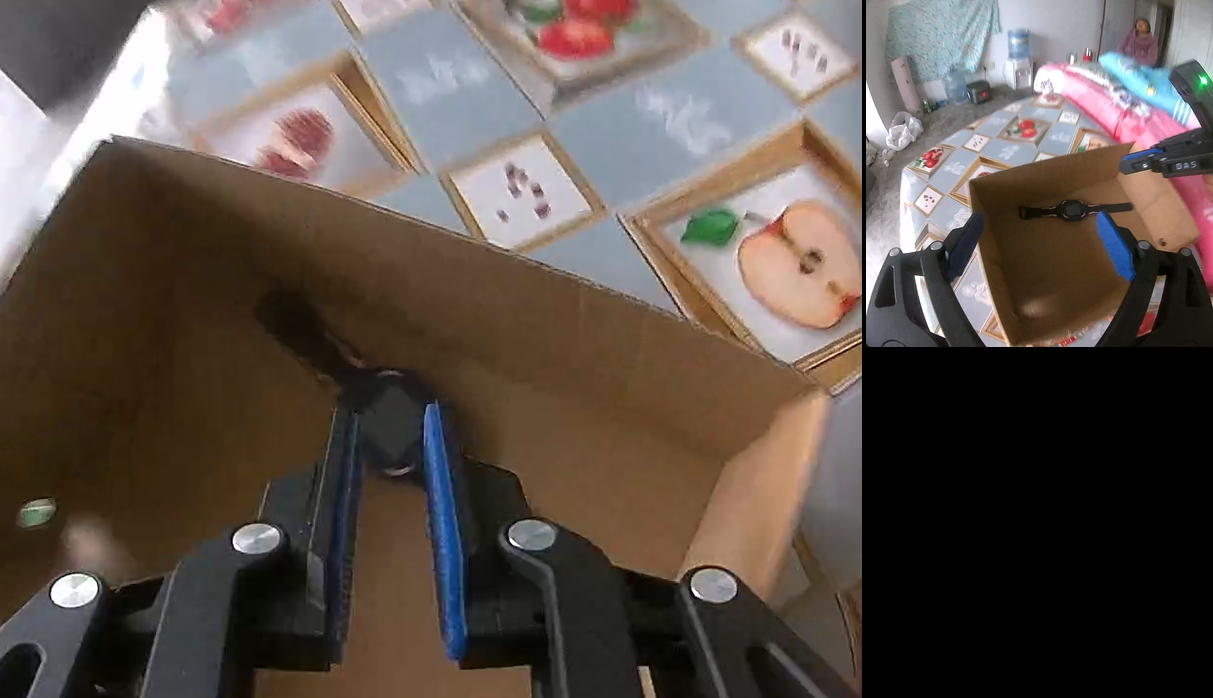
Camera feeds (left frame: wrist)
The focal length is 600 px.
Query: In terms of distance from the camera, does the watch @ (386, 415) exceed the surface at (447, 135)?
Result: No.
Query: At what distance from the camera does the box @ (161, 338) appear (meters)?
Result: Estimated at 0.303 meters.
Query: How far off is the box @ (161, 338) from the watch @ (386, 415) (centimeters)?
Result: Around 14.2 centimeters, point to point.
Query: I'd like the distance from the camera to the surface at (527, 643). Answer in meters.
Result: Its depth is about 0.071 meters.
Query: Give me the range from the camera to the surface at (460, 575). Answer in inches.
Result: 3.1 inches or so.
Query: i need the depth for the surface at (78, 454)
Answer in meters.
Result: It's roughly 0.279 meters from the lens.
